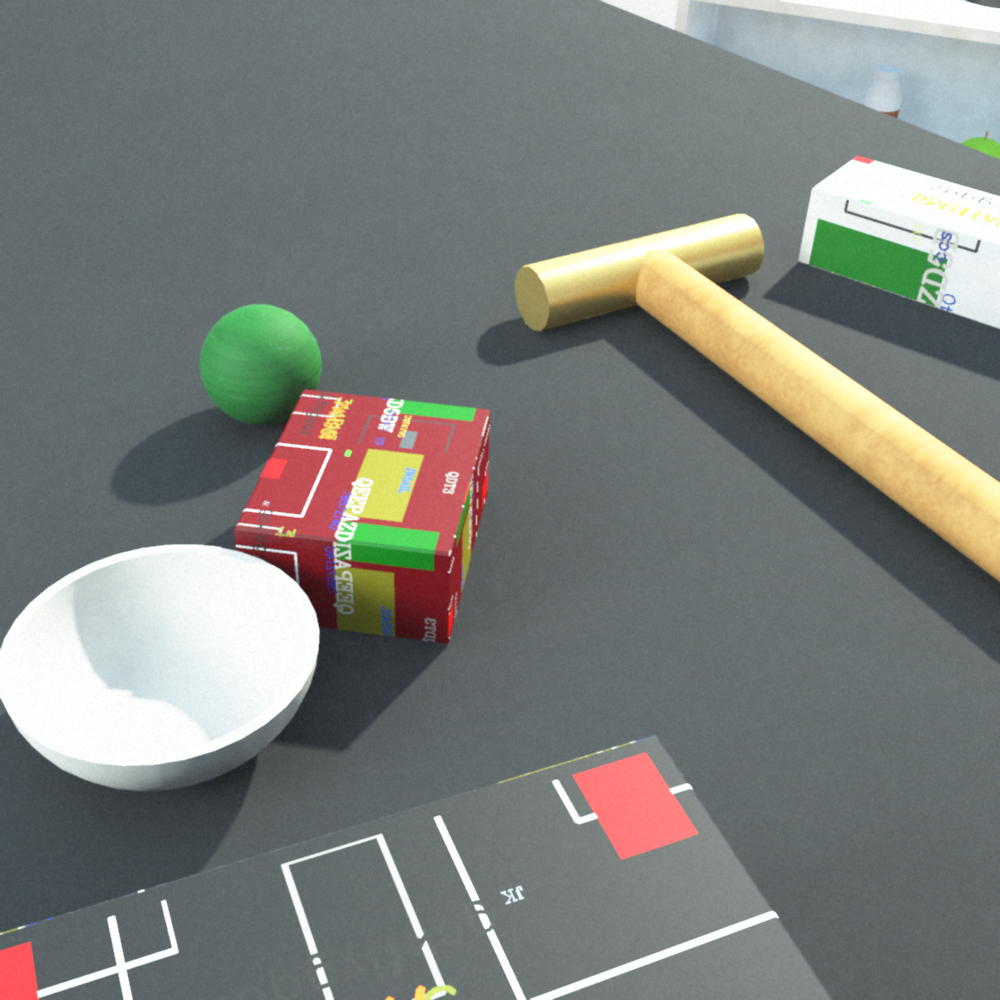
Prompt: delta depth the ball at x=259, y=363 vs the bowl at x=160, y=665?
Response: That's about 2.9 inches.

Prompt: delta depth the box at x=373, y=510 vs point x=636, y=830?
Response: That's about 4.7 inches.

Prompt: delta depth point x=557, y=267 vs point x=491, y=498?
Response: That's about 3.1 inches.

